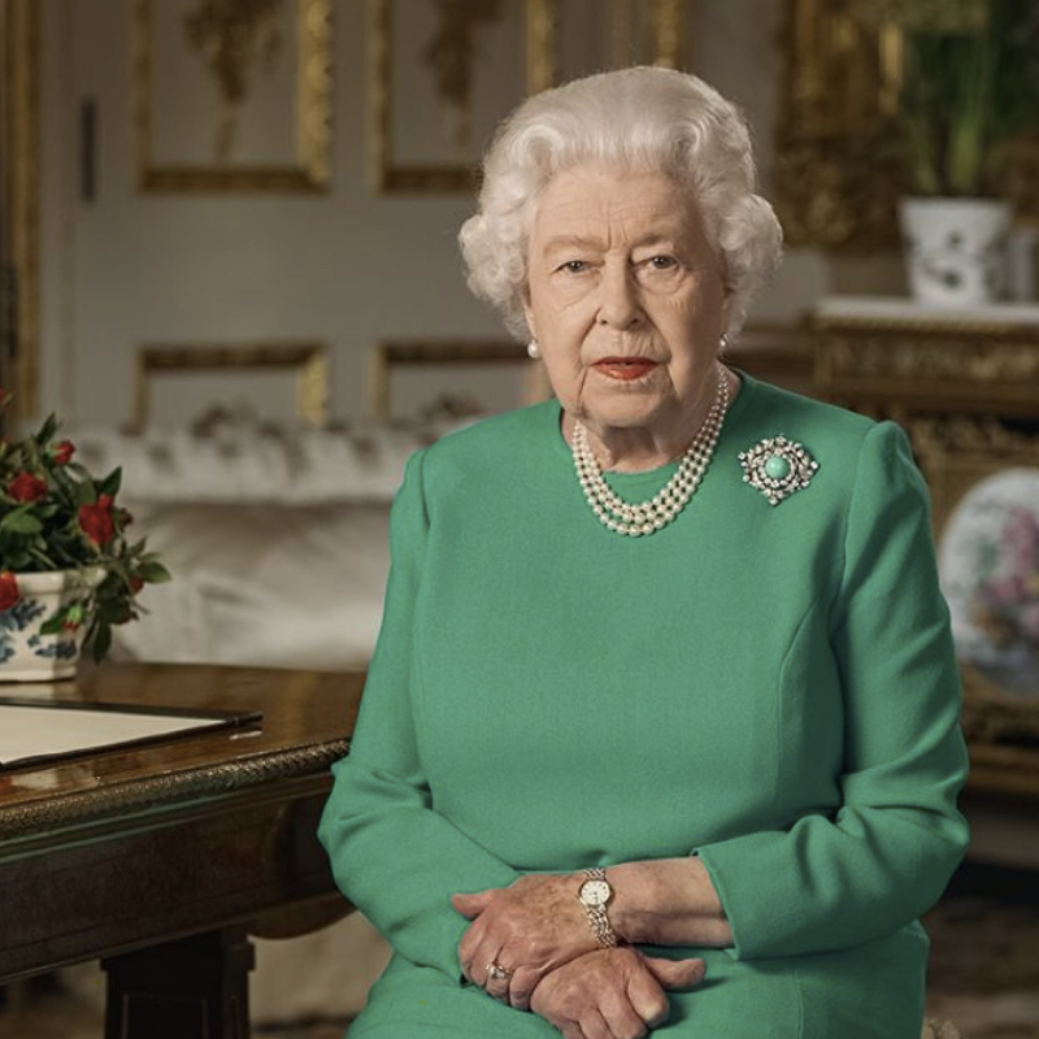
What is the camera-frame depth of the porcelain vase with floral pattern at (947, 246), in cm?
935.4
